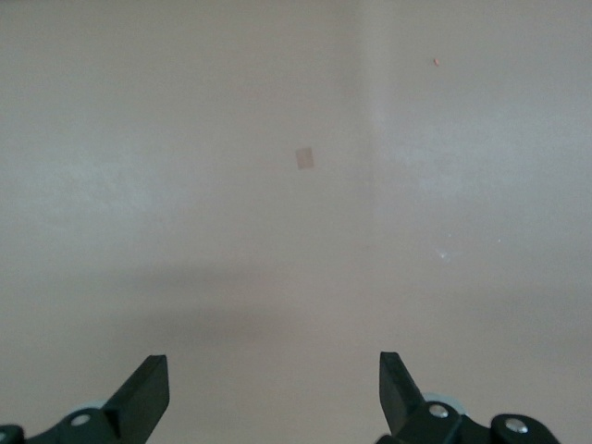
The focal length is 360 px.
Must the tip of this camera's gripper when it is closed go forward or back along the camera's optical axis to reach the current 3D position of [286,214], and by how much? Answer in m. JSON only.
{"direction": "forward", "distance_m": 0.362}

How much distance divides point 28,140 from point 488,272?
0.715 metres

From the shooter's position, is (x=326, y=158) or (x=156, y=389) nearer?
(x=156, y=389)

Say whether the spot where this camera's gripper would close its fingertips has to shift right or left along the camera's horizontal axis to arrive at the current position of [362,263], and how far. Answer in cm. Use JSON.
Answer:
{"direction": "right", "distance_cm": 10.2}

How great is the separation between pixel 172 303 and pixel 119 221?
148 mm

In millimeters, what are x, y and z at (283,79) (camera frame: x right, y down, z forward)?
(-22, -213, 518)

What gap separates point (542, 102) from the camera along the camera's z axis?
498 mm

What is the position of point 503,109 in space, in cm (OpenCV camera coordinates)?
(28.9, -16.4, 50.2)

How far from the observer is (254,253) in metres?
0.531

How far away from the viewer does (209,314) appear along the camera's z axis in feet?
1.770

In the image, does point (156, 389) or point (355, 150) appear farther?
point (355, 150)

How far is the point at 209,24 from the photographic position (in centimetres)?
52.0

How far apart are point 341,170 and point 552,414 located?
46.7cm

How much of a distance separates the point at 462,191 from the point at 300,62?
29.8cm

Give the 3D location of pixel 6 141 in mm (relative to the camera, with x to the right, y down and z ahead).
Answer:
(-449, -129, 545)

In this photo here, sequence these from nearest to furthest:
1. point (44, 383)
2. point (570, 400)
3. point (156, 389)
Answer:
point (156, 389) → point (570, 400) → point (44, 383)

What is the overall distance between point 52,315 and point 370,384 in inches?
19.69

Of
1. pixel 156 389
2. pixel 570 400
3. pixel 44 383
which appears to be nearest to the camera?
pixel 156 389

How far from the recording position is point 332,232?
523 mm

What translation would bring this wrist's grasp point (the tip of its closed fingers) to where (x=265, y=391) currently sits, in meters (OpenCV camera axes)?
(-0.041, 0.188, 0.375)

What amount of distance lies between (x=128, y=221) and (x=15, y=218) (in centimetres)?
18.1

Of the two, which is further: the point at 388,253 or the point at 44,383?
the point at 44,383

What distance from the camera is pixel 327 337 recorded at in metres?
0.530

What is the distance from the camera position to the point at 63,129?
21.23 inches

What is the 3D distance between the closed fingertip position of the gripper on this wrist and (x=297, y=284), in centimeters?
36.6

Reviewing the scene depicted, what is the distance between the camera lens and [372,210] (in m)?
0.519

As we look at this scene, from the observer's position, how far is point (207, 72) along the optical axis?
523 mm
